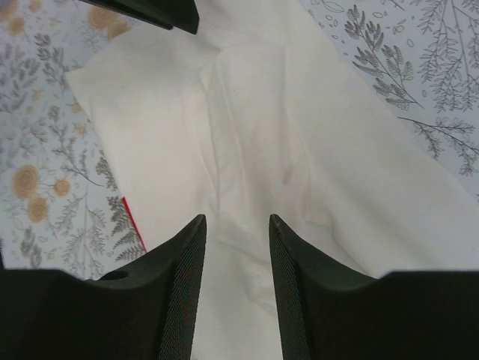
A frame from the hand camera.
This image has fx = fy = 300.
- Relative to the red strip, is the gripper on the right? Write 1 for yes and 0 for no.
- 1
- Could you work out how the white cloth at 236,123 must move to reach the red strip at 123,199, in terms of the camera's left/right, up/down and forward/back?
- 10.7 cm to the left, 7.1 cm down and 0.0 cm back
